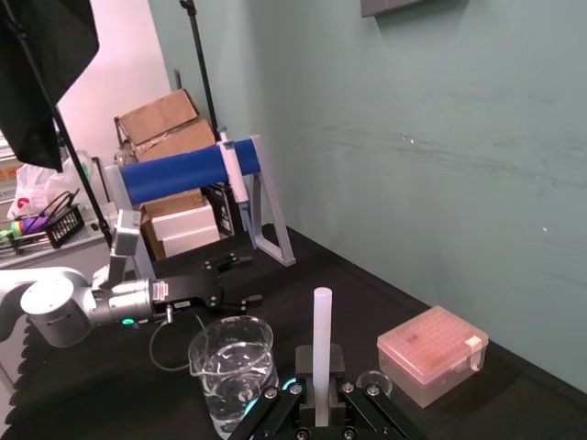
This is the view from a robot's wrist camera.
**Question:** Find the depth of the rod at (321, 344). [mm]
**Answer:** 149 mm.

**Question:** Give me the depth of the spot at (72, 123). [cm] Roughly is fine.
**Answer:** Estimated at 232 cm.

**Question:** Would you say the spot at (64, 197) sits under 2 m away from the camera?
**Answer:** Yes.

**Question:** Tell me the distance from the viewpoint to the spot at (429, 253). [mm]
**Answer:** Approximately 953 mm.

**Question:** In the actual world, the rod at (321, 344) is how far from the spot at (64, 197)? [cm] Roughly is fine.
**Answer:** 147 cm

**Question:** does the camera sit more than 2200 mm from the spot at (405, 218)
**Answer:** No.

